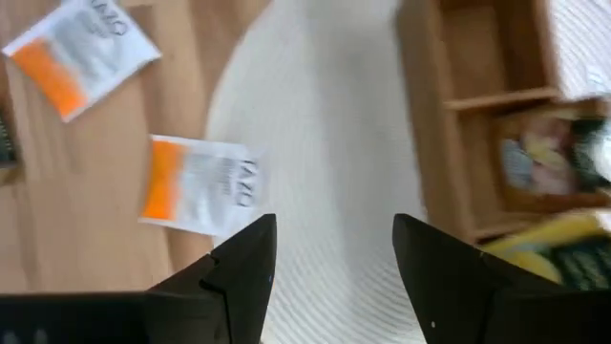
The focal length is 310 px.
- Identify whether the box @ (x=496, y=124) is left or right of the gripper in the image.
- My answer: right.
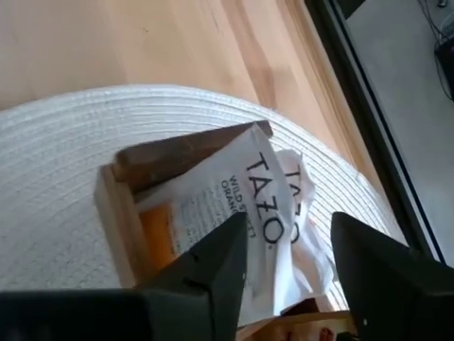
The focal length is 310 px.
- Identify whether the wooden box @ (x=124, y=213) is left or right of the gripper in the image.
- My answer: left.
